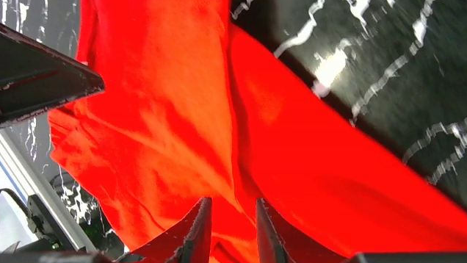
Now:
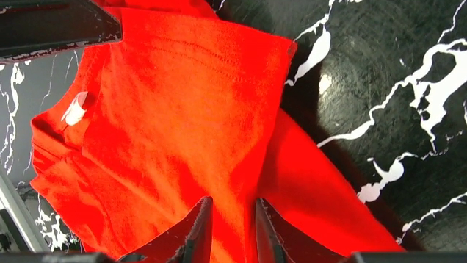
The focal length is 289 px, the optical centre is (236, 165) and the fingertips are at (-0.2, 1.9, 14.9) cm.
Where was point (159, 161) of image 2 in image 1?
[149, 105]
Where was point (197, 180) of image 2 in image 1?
[180, 113]
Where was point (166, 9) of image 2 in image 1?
out of view
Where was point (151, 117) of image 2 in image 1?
[138, 66]
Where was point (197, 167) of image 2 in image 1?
[179, 100]
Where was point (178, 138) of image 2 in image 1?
[161, 79]
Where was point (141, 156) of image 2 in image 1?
[135, 105]
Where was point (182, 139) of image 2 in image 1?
[164, 79]
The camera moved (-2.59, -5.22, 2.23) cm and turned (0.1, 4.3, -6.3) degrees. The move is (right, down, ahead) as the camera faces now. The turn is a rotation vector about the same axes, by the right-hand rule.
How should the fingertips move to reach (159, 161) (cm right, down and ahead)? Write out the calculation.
In image 1: (149, 105)
Lens distortion: small
With the camera's turn undone = (149, 105) rotated by (-0.1, -4.3, 6.3) degrees = (132, 93)
Disparity in y = 93 - 161 = -68 px
Pixels from centre = 93 - 165 = -72 px
Depth = (focal length * move down - pixels from centre * move ahead) / disparity = (289 * (-5.22) - (-72) * 2.23) / (-68) = (-1508.58 - (-160.56)) / (-68) = -1348.02 / (-68) = 19.8 cm
Right of the camera = (x - centre x) * depth / focal length = (159 - 236) * 19.8 / 289 = -5.3 cm
Down from the camera = (y - centre y) * depth / focal length = (161 - 165) * 19.8 / 289 = -0.3 cm
Offset = (right, down, depth) - fingertips = (-5.3, -0.3, 19.8) - (-0.2, 1.9, 14.9) = (-5.1, -2.2, 4.9) cm
Would closing now pinch that exact spot? no
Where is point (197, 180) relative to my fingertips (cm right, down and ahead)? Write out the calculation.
In image 1: (180, 113)
Lens distortion: small
With the camera's turn undone = (180, 113) rotated by (-0.1, -4.3, 6.3) degrees = (163, 106)
Disparity in y = 106 - 180 = -74 px
Pixels from centre = 106 - 165 = -59 px
Depth = (focal length * move down - pixels from centre * move ahead) / disparity = (289 * (-5.22) - (-59) * 2.23) / (-74) = (-1508.58 - (-131.57)) / (-74) = -1377.01 / (-74) = 18.6 cm
Right of the camera = (x - centre x) * depth / focal length = (197 - 236) * 18.6 / 289 = -2.5 cm
Down from the camera = (y - centre y) * depth / focal length = (180 - 165) * 18.6 / 289 = 1.0 cm
Offset = (right, down, depth) - fingertips = (-2.5, 1.0, 18.6) - (-0.2, 1.9, 14.9) = (-2.3, -0.9, 3.7) cm
Would closing now pinch that exact spot? no
